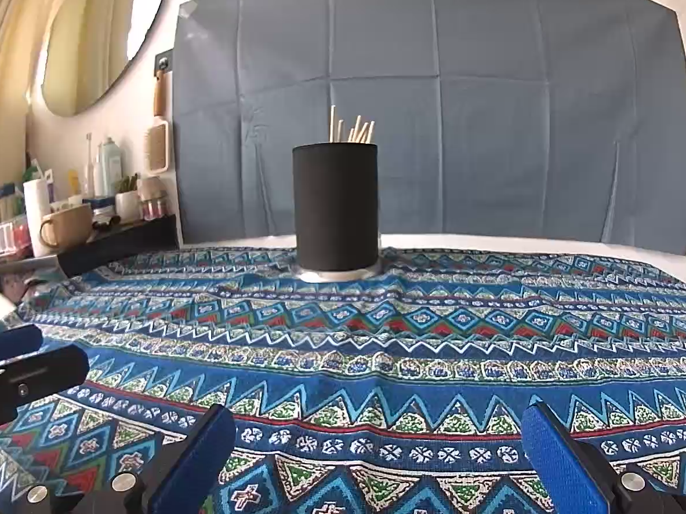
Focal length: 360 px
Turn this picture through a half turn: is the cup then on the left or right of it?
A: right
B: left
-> A
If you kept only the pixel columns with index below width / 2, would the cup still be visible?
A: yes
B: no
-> A
